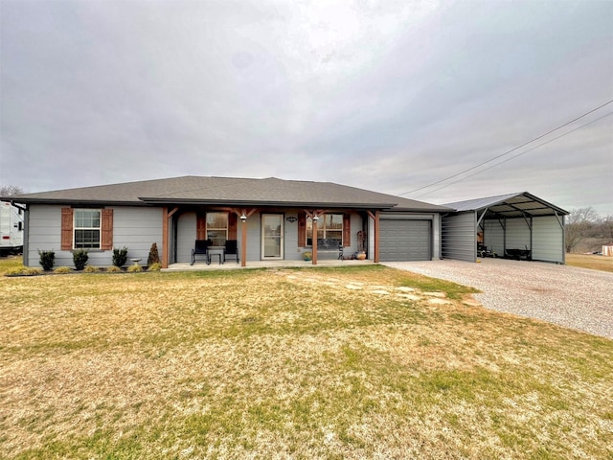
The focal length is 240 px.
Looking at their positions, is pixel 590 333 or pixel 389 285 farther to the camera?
pixel 389 285

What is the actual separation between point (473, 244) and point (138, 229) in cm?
1407

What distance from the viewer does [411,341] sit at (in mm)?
3018

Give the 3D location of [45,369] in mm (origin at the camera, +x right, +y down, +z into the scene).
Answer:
(-2580, 1378, 2369)

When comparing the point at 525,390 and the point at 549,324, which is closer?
the point at 525,390

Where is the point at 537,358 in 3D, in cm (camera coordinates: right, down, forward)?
(253, 141, 262)

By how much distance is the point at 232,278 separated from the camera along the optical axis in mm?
6836

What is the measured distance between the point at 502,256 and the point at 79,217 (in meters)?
20.4

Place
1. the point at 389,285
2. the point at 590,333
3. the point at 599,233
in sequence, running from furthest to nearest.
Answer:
the point at 599,233 > the point at 389,285 > the point at 590,333

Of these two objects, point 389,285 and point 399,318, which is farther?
point 389,285

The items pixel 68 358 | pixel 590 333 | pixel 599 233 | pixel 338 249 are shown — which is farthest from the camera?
pixel 599 233

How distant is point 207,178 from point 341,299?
10.2 m

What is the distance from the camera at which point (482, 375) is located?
2.31 meters

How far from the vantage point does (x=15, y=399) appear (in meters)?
1.95

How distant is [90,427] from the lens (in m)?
1.66

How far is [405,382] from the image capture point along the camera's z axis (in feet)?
7.21

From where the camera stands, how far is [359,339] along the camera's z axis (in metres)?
3.07

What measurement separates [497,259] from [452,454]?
14.9 metres

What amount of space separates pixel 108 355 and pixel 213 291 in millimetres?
2701

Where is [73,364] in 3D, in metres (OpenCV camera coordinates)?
(-2.39, 1.38, 2.46)

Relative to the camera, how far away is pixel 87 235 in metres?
8.57

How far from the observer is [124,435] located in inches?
62.5

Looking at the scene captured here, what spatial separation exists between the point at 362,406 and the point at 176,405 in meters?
1.46
